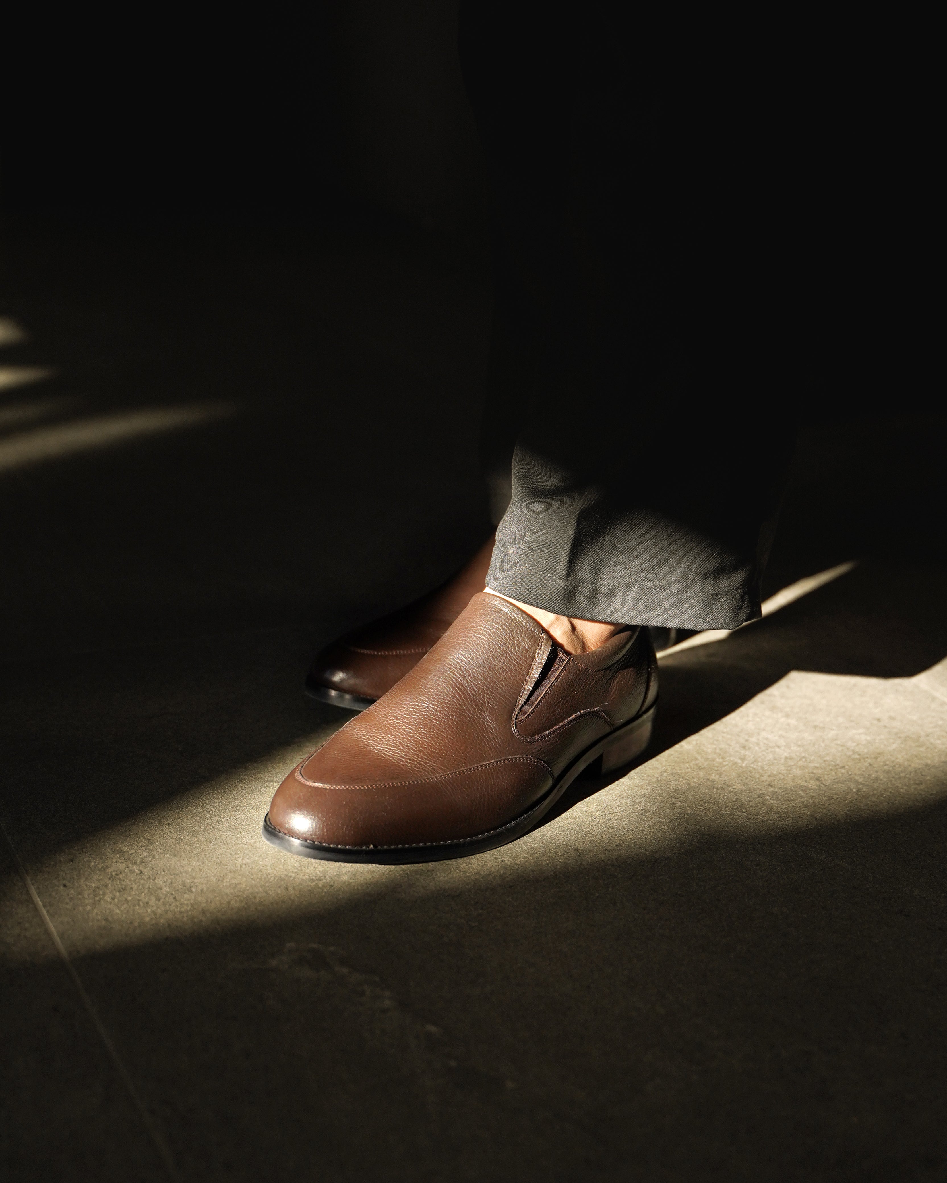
- I'd like the real length of the trouser hem, please. Use cm. Answer in JSON.
- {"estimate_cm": 18}
- Give me the depth of the brown leather loafer at <469, 742>. Use cm. Answer in JSON.
- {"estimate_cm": 113}
